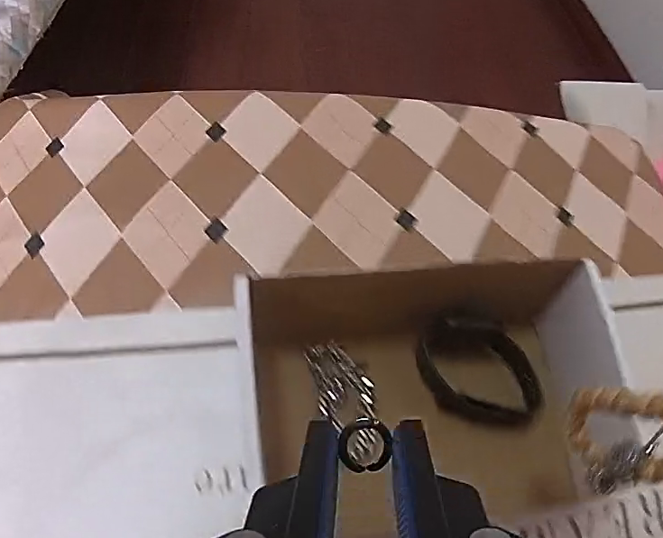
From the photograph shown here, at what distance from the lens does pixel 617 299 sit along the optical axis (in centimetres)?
34.3

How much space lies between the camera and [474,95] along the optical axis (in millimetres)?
1119

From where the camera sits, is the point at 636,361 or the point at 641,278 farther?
the point at 641,278

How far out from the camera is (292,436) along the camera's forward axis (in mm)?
278

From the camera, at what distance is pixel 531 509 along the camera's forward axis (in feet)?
0.876

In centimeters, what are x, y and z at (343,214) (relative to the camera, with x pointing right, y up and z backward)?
(0.7, 3.5, -35.4)

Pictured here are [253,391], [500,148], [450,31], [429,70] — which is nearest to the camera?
[253,391]

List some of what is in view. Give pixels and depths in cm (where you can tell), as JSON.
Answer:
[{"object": "black band", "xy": [479, 370]}, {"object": "open cardboard box", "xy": [574, 312], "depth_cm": 28.0}, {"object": "silver chain", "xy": [339, 379]}, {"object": "small black ring", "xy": [363, 447]}]

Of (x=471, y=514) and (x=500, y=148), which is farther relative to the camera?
(x=500, y=148)

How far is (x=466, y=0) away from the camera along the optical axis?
1.316m

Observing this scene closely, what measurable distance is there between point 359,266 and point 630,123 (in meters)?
0.711

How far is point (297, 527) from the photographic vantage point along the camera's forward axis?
8.8 centimetres

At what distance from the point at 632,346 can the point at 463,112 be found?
0.218 metres

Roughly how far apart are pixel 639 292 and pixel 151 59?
1.046m

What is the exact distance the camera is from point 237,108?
392 millimetres

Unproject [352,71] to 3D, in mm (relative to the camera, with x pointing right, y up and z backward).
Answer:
(40, 414, -1110)

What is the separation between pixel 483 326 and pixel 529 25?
1291 mm

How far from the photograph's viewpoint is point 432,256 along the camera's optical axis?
34.4cm
